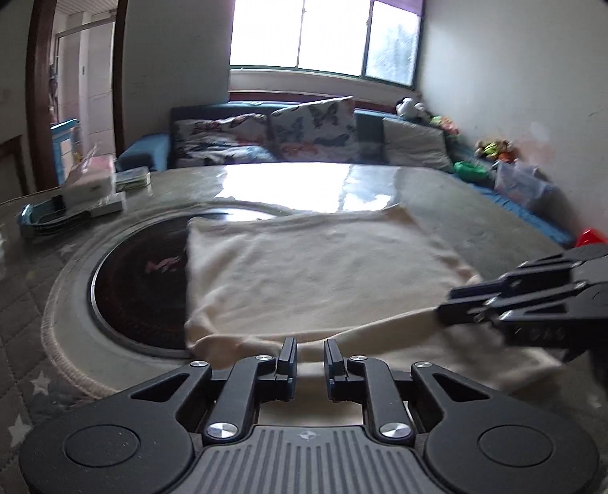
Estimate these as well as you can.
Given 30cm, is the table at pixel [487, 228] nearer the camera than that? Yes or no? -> no
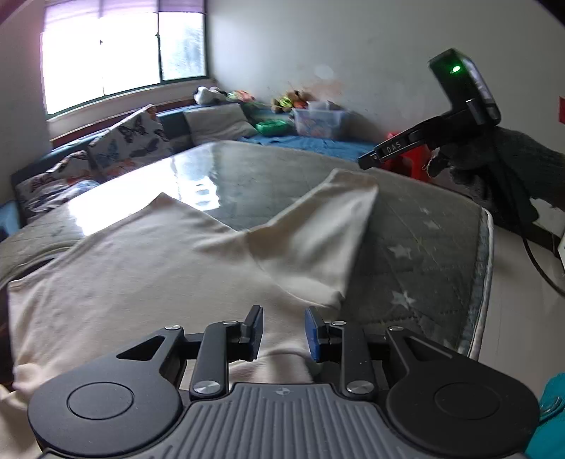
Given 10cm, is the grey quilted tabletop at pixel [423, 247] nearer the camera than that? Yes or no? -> no
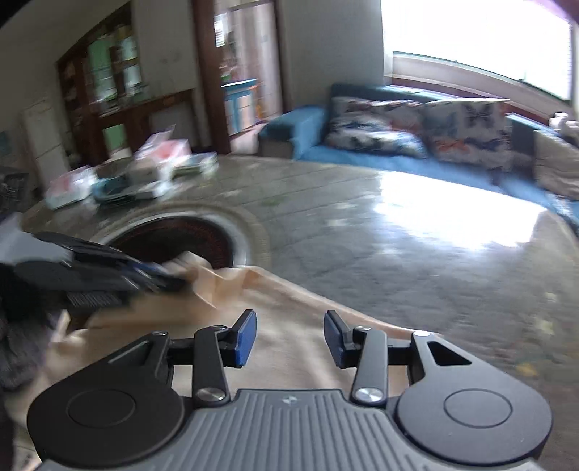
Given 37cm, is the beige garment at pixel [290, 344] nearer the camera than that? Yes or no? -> yes
